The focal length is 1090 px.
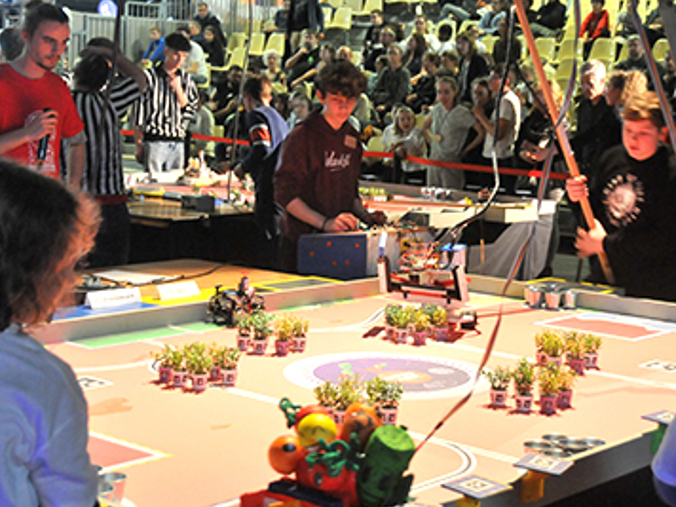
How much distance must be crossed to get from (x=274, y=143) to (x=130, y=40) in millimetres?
14827

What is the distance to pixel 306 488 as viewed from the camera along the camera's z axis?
1.88 metres

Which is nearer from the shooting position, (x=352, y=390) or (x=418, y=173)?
(x=352, y=390)

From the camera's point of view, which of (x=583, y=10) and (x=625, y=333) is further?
(x=583, y=10)

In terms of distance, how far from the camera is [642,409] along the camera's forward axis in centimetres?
266

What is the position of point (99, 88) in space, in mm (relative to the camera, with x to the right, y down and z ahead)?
(-1111, -772, 5139)

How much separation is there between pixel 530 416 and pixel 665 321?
1394mm

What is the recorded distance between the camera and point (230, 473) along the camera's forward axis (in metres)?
2.14

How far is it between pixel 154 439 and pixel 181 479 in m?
0.26

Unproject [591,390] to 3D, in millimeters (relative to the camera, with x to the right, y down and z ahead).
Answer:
(665, 359, 2845)

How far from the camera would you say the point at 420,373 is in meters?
2.99

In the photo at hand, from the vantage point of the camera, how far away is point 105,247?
480 centimetres

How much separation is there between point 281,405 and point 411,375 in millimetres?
933

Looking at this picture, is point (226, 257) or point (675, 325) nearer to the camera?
point (675, 325)

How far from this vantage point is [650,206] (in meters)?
4.17

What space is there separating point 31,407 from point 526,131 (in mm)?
6976

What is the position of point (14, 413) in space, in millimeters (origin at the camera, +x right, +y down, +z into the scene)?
(-437, 216, 1500)

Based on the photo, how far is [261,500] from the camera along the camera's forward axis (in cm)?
188

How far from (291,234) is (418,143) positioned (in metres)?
5.34

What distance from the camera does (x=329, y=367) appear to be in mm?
2994

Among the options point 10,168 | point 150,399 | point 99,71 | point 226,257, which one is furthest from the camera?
point 226,257

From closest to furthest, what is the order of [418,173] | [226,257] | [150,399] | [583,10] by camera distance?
[150,399] → [226,257] → [418,173] → [583,10]

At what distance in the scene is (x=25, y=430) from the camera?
1.50 m
